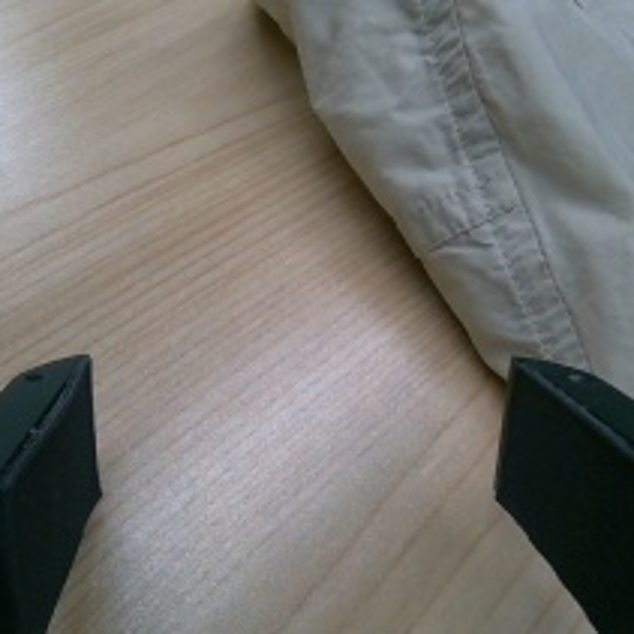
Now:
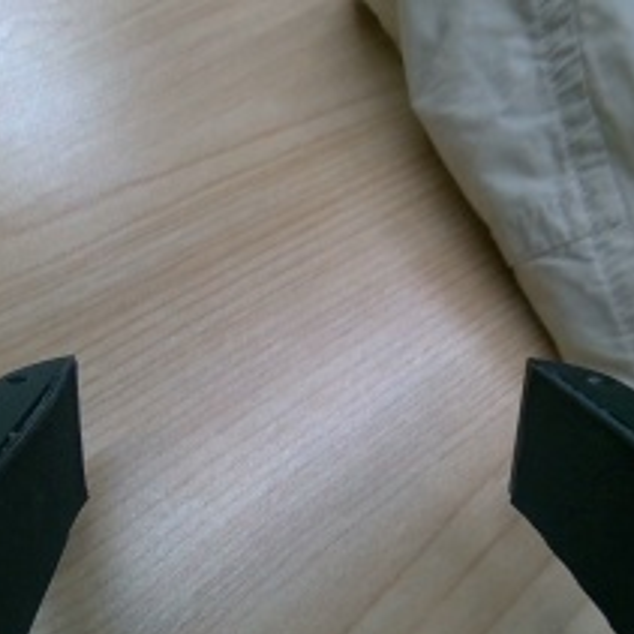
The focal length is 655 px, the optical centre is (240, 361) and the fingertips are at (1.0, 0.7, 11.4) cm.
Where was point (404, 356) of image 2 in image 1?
[320, 354]
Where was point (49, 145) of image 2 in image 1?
out of view
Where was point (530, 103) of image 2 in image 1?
[421, 97]
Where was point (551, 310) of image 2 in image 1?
[458, 298]
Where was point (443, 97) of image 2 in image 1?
[339, 96]
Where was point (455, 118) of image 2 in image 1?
[352, 116]
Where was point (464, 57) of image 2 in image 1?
[356, 56]
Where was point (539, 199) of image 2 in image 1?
[437, 190]
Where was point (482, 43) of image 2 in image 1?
[372, 41]
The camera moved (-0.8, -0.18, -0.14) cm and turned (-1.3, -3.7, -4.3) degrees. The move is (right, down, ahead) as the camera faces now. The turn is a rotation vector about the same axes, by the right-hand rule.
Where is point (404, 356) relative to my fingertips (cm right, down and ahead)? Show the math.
Match in image 1: (320, 354)
Lens distortion: small
Without the rotation = (320, 354) rotated by (1.3, 3.7, 4.3) degrees = (364, 347)
Parallax in x = 364 - 404 = -40 px
Pixels from centre = 364 - 240 = 124 px
Depth = (focal length * move right - pixels from centre * move ahead) / parallax = (655 * (-0.8) - 124 * (-0.14)) / (-40) = (-524 - (-17.36)) / (-40) = -506.64 / (-40) = 12.7 cm
Right of the camera = (x - centre x) * depth / focal length = (404 - 240) * 12.7 / 655 = 3.2 cm
Down from the camera = (y - centre y) * depth / focal length = (356 - 361) * 12.7 / 655 = -0.1 cm
From the fingertips = (right, down, depth) - fingertips = (3.2, -0.1, 12.7) - (1.0, 0.7, 11.4) = (2.2, -0.8, 1.3) cm
Would closing now pinch that exact spot? no
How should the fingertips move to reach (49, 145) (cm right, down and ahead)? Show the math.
Match in image 1: out of view, so can't triangulate
Depth by eye ≈ 15.1 cm
Right of the camera = (x - centre x) * depth / focal length = (49 - 240) * 15.1 / 655 = -4.4 cm
Down from the camera = (y - centre y) * depth / focal length = (145 - 361) * 15.1 / 655 = -5.0 cm
From the fingertips = (right, down, depth) - fingertips = (-4.4, -5.0, 15.1) - (1.0, 0.7, 11.4) = (-5.4, -5.7, 3.7) cm
Would closing now pinch that exact spot? no
